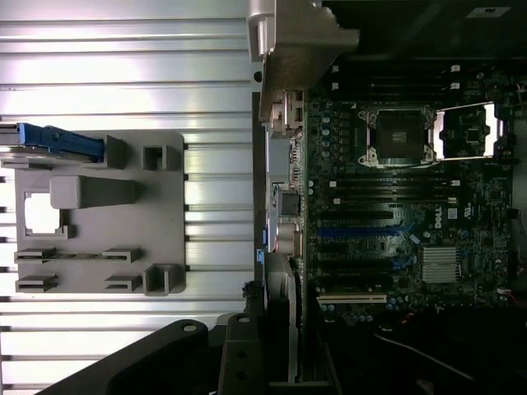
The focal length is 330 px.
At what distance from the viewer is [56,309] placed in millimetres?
430

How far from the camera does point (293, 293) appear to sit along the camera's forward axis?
0.123m

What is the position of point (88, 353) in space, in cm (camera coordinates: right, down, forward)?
(-23.4, 20.4, 43.1)

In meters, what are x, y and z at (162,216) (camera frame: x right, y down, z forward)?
(-0.130, 0.019, 0.417)

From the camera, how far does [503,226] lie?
0.401 m

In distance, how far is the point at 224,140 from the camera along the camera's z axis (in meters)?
0.416

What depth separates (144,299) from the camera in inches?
16.81

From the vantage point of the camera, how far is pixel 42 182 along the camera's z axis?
41.4cm

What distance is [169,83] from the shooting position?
414 millimetres

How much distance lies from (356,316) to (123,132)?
1.232 feet

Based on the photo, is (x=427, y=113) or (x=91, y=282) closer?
(x=427, y=113)

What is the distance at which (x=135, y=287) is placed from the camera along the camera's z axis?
40.8 centimetres

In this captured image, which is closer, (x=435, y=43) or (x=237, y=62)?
(x=435, y=43)

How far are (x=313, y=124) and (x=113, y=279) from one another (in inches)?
12.35

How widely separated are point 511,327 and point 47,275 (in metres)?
0.571

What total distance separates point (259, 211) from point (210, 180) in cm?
7.5
